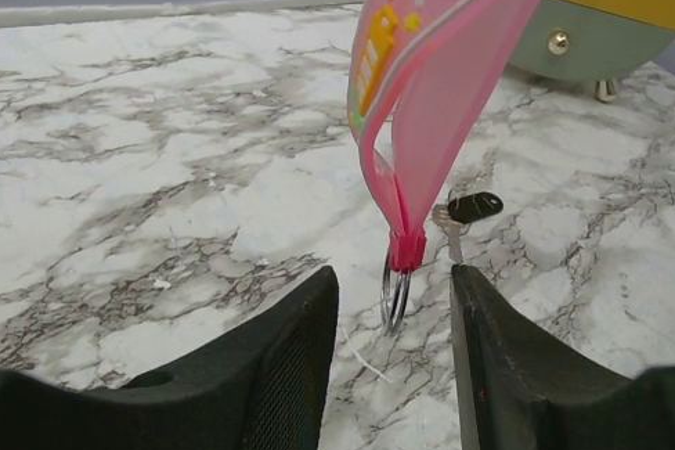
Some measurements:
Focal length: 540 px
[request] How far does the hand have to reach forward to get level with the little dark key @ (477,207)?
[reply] 174 mm
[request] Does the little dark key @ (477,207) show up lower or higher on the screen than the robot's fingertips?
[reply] higher
